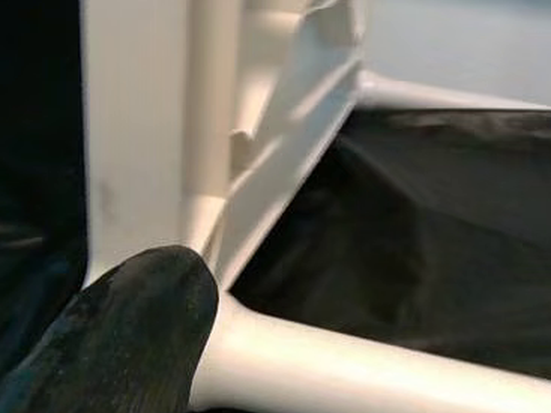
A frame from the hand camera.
How far is pixel x=328, y=179 away from pixel x=189, y=17 (cm)? 25.5
Verify: pixel x=328, y=179 has smaller depth from the camera than pixel x=239, y=164. No
Please report the distance between the lens and pixel x=325, y=376. Give it in cm. 21.9
Does pixel x=189, y=17 lie beyond 30 cm of the camera? No
I'm checking: pixel x=355, y=250 further than 20 cm from the camera? Yes
I want to know how far pixel x=355, y=250 is from pixel x=266, y=287. Give it in cm. 7.0
Is pixel x=266, y=287 nearer the camera than pixel x=346, y=99, or is it the reverse? pixel x=266, y=287
